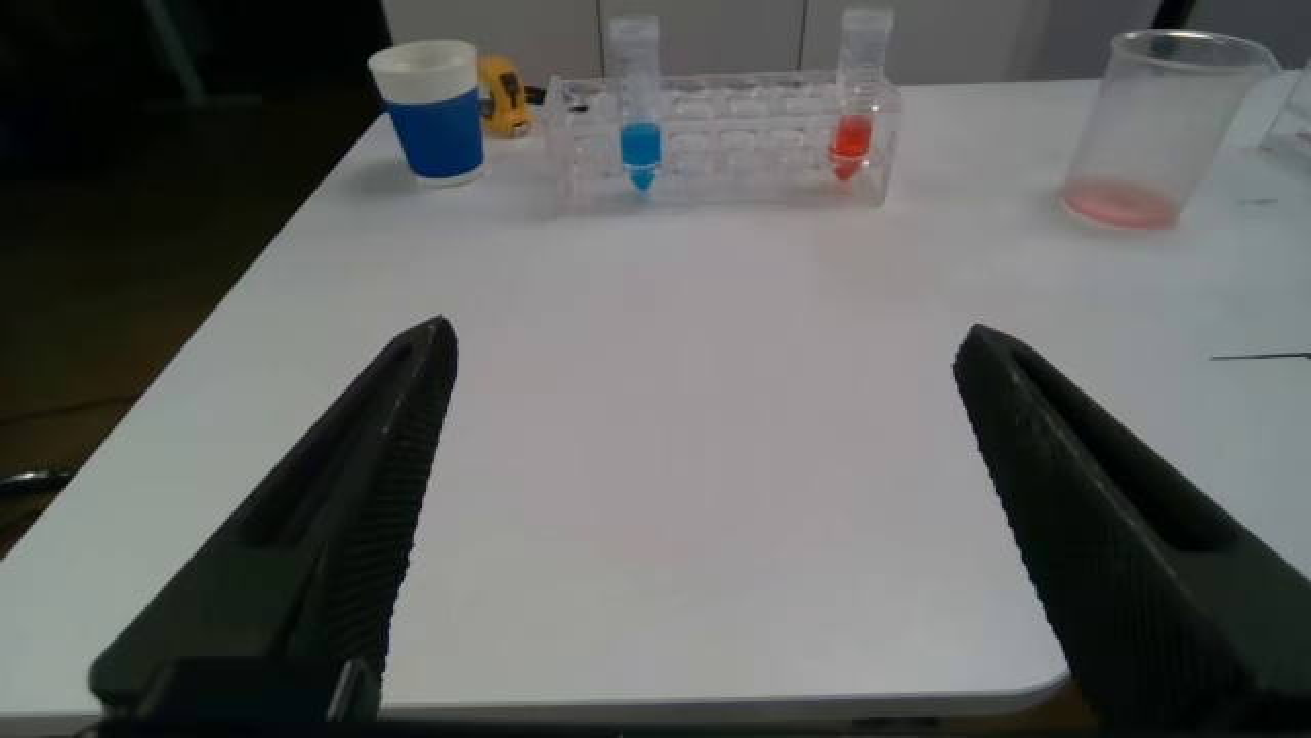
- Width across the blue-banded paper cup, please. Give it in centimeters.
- Approx. 6.5 cm
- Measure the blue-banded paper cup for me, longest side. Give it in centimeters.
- Approx. 10.7 cm
